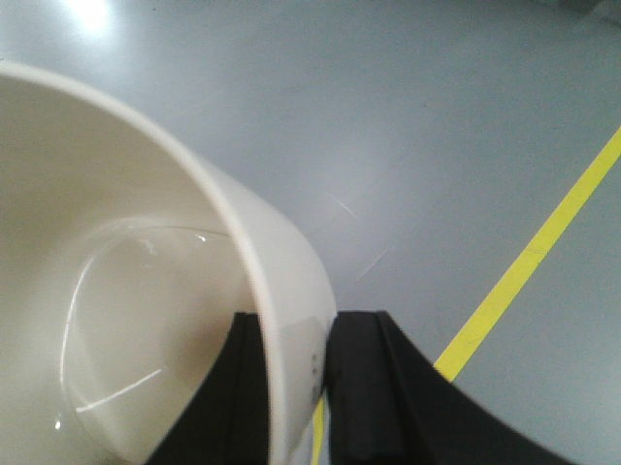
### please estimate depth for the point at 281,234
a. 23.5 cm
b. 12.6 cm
b

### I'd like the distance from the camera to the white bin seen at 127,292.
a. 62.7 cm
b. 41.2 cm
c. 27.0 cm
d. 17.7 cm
d

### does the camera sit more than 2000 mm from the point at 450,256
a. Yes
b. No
b

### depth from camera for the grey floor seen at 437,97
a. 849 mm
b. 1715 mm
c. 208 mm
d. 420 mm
b

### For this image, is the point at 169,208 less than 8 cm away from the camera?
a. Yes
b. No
b

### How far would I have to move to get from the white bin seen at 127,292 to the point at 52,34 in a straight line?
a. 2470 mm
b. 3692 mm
a

